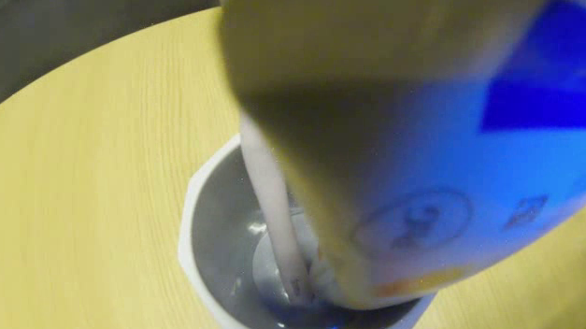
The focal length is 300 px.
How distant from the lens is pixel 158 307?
0.412 feet

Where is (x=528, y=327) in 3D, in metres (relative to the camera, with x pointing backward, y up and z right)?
(-0.113, -0.106, 0.146)

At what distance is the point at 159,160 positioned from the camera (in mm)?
160

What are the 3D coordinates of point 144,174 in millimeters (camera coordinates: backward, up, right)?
(-156, -4, -85)

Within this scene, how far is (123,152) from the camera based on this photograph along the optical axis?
6.39 inches

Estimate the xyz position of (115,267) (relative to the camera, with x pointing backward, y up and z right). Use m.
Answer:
(-0.134, -0.060, -0.099)

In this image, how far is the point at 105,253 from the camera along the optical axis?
0.137 metres

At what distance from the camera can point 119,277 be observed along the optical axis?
0.434 ft

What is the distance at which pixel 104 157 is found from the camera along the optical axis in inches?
6.36

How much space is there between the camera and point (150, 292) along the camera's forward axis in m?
0.129

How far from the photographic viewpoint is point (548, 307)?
4.57 inches

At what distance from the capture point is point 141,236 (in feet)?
0.464
